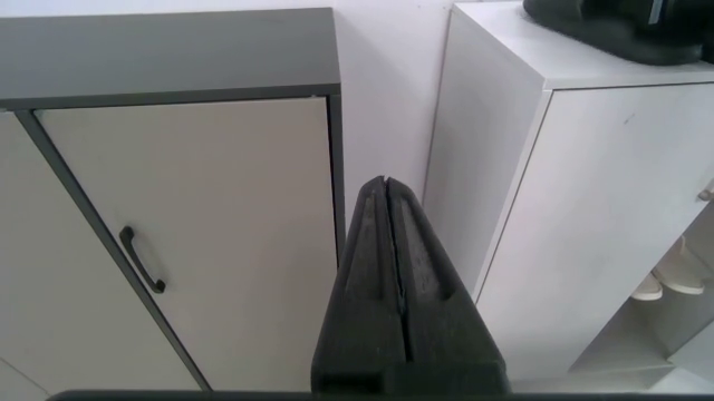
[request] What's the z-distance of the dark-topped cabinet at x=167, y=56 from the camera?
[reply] 31.8 centimetres
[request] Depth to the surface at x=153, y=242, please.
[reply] 36.5 centimetres
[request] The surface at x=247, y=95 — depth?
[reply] 26.8 centimetres
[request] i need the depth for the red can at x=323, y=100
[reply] I don't see the red can anywhere in the frame.
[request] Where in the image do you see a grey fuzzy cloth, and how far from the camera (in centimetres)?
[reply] This image doesn't seem to have a grey fuzzy cloth in it.
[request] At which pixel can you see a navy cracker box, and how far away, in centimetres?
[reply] No navy cracker box in view, so I can't say.
